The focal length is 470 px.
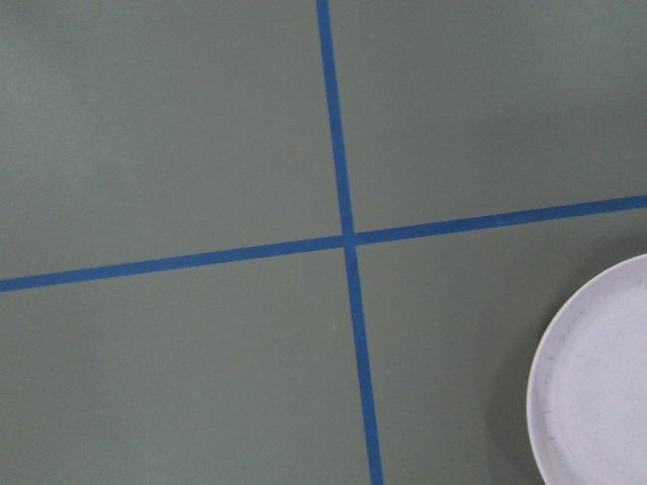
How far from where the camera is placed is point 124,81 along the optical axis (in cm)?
40.0

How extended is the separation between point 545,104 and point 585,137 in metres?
0.04

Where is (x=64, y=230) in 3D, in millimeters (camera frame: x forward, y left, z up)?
(394, 218, 12)

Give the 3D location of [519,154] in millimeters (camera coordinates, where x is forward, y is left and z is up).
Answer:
(378, -157, 73)

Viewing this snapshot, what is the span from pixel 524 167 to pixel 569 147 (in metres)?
0.04

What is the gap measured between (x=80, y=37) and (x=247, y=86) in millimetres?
153

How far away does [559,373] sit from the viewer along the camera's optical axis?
35.9cm

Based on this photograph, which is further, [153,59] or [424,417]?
[153,59]

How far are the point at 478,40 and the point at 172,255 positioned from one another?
0.31 metres

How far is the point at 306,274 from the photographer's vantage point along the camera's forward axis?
1.251ft

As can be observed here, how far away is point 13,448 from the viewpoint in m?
0.39

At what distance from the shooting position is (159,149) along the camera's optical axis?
0.39 meters

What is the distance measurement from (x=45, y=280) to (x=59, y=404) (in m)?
0.10

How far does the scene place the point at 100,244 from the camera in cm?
39.2

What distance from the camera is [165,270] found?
38.8cm

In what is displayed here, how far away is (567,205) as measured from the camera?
37.4 cm

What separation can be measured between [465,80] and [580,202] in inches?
5.30

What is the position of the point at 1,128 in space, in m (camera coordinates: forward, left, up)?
(0.403, 0.278, 0.101)

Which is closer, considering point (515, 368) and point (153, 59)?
point (515, 368)

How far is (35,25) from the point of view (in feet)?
1.34
